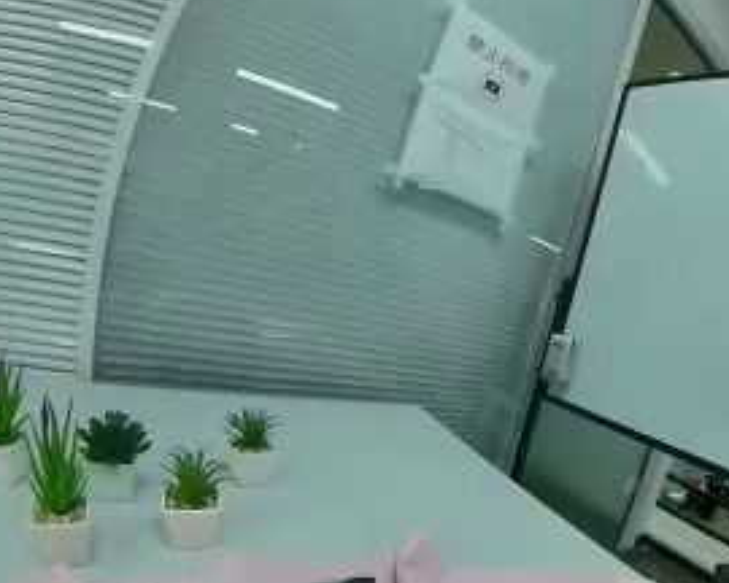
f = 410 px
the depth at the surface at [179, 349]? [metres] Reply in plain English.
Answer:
The distance from the camera to the surface at [179, 349] comes out to 0.852 metres.
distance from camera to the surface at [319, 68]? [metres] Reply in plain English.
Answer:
The range from the camera to the surface at [319, 68] is 0.874 metres.
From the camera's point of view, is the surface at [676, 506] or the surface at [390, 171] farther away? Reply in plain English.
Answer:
Between the surface at [390, 171] and the surface at [676, 506], the more distant from the lens is the surface at [676, 506].
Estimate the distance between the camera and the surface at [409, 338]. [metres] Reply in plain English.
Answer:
The surface at [409, 338] appears at a camera distance of 1.002 metres.
